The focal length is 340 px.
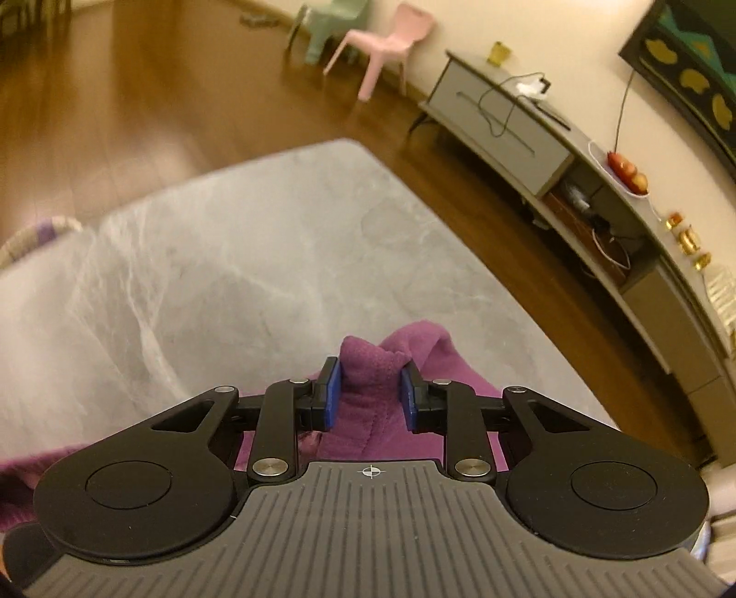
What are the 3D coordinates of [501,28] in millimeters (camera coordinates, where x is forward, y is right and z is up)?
(1135, 582, 1243)

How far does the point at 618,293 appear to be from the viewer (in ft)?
3.40

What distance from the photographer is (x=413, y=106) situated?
1.66 metres

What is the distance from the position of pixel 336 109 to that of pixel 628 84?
4.362ft

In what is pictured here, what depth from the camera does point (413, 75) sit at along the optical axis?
160.5 centimetres

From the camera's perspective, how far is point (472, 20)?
1.20 meters

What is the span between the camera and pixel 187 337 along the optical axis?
0.23 meters

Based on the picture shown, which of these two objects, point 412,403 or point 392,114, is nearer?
point 412,403

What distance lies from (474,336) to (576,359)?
97.7 cm

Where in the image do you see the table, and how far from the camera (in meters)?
(193,258), 0.260 meters

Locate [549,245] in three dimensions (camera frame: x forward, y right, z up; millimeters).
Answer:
(1362, 765, 230)

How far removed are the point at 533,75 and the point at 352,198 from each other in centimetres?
137.6

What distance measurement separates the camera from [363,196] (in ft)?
1.23

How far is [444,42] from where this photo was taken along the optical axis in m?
1.37

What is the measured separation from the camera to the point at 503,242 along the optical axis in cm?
125.2

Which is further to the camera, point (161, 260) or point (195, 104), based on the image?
point (195, 104)

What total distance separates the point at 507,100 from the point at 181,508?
1358 millimetres
